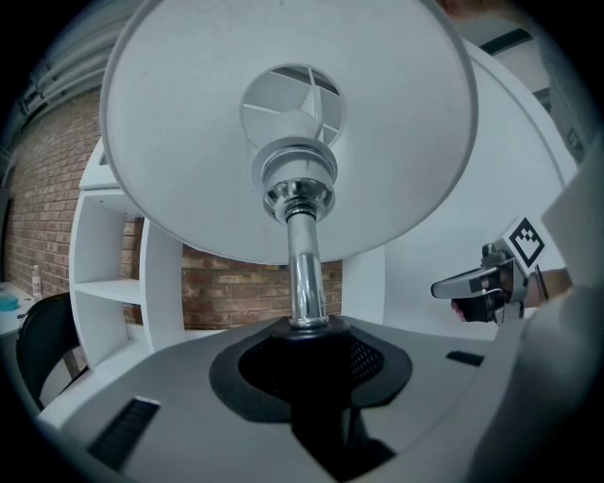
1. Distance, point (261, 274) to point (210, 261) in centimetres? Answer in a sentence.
The real-world distance between point (261, 274) and point (210, 261) is approximately 21.8 centimeters.
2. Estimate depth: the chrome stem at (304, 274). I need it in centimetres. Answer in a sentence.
The chrome stem at (304, 274) is at a depth of 7.8 centimeters.
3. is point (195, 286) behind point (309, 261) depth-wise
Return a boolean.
True
